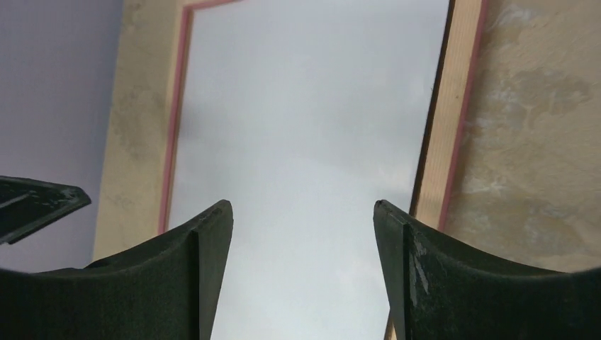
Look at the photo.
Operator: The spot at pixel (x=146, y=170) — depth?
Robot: Roughly 44.5 centimeters.
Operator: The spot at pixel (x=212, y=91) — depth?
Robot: Roughly 35.7 centimeters.
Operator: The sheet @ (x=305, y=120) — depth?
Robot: Roughly 28.1 centimeters.
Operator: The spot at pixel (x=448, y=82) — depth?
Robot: Roughly 19.5 centimeters.
